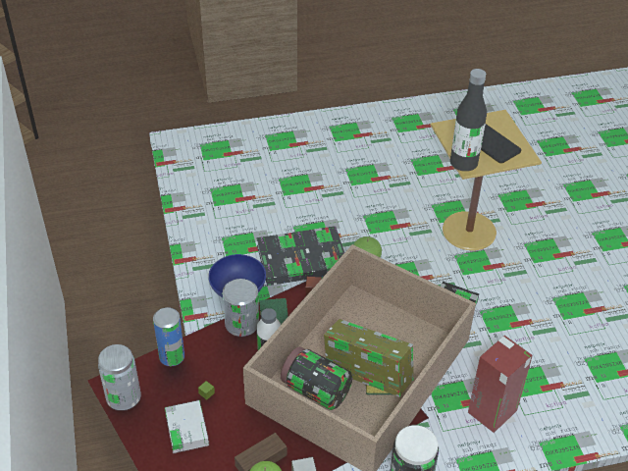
Is it the case that pixel (293,166) is closer to the camera than the jar near (414,449)?
(A) No
(B) Yes
Answer: A
What's the depth of the can near (240,307) in this frame?
(A) 6.04 m
(B) 2.05 m
(C) 2.94 m
(D) 4.21 m
Answer: B
Tell me how far into the scene the box near (498,383) sits, measured from the camera.
(A) 1.86 m
(B) 0.87 m
Answer: A
Please tell me the depth of the bottle near (469,125) as seen from the camera.
(A) 1.36 m
(B) 2.00 m
Answer: B
I need to know which of pixel (69,270) and pixel (121,112) is farther from the camera.
(A) pixel (121,112)
(B) pixel (69,270)
Answer: A
What's the distance from my viewpoint to pixel (225,270)?
(A) 2.24 m
(B) 1.56 m
Answer: A
